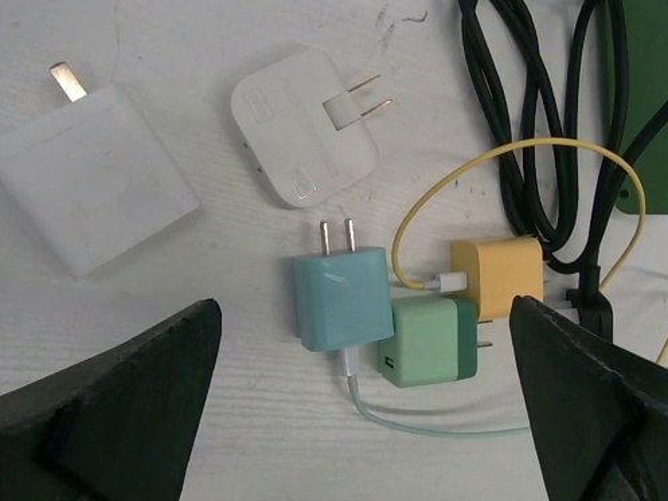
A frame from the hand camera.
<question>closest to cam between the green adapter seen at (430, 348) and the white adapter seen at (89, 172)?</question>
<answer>the white adapter</answer>
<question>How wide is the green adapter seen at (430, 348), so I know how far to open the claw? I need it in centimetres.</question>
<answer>5.0 cm</answer>
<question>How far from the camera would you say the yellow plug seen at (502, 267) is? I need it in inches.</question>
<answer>10.7 in</answer>
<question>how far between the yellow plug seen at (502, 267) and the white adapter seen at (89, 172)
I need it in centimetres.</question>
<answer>19.1 cm</answer>
